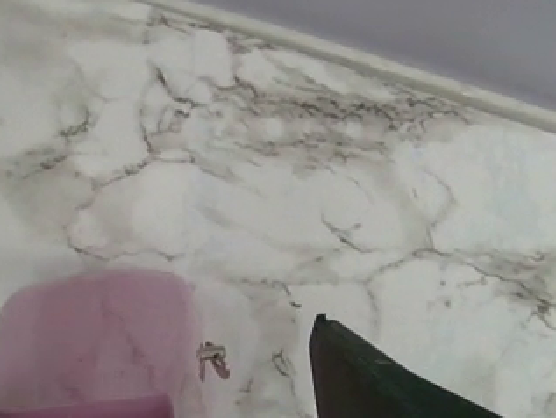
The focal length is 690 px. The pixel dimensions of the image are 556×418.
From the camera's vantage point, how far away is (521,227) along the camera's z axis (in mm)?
372

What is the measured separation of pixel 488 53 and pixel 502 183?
0.066 meters

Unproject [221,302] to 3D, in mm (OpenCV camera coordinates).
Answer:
(-28, 46, 333)

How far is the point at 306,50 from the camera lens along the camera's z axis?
1.199 ft

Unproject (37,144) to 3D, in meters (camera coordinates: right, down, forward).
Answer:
(-0.118, -0.032, 0.327)

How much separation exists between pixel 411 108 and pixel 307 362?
14.1 cm

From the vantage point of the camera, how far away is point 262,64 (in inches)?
14.11

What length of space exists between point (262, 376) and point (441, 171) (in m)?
0.139

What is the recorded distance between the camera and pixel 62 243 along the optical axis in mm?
321

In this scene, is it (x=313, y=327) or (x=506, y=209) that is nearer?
(x=313, y=327)

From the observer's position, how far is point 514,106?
38.6 centimetres

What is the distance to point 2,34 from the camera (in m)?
0.333

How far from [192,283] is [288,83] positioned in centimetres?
11.4

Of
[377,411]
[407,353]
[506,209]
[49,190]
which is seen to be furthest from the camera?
[506,209]

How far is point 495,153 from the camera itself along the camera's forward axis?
376 millimetres

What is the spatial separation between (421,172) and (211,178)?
10.8 cm

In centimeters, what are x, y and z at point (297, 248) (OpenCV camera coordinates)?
(0.9, 2.0, 34.5)

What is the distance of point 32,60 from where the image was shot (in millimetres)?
334

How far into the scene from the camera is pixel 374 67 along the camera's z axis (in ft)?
1.218

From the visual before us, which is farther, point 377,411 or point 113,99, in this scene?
point 113,99

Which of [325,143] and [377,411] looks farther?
[325,143]

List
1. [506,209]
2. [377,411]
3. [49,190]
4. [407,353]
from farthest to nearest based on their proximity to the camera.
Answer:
1. [506,209]
2. [407,353]
3. [49,190]
4. [377,411]

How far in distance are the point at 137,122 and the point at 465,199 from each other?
17.1 cm
